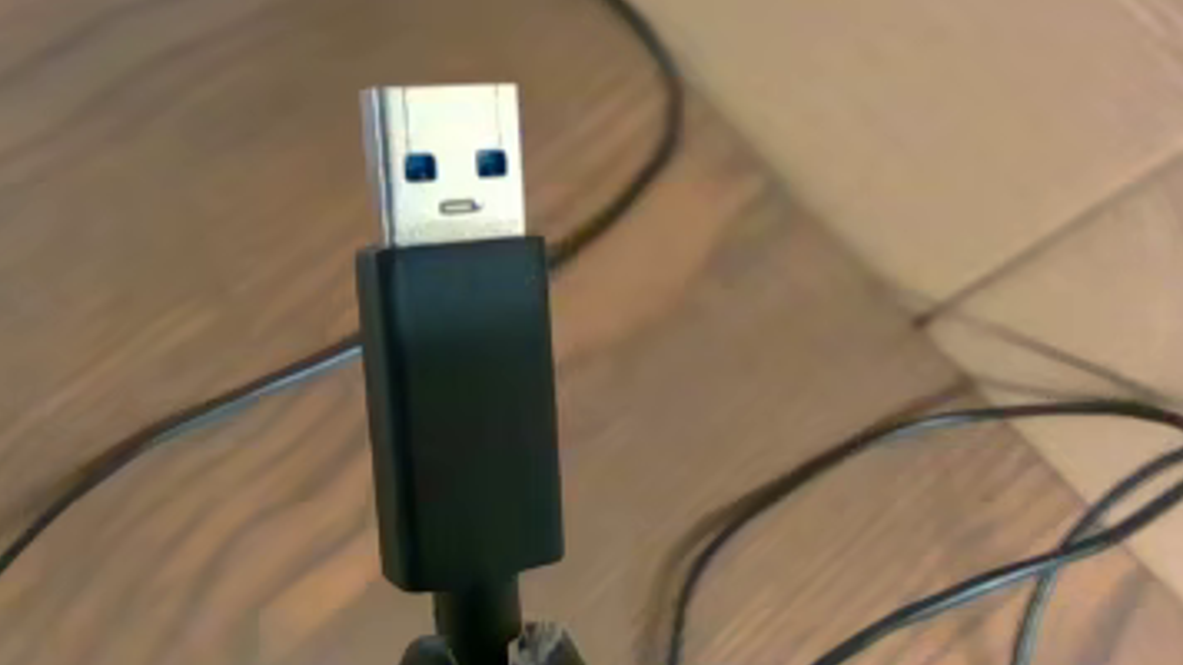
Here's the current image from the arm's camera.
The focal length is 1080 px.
Depth to the small USB plug at <446, 151>, please. A rough figure will do.
~0.09 m.
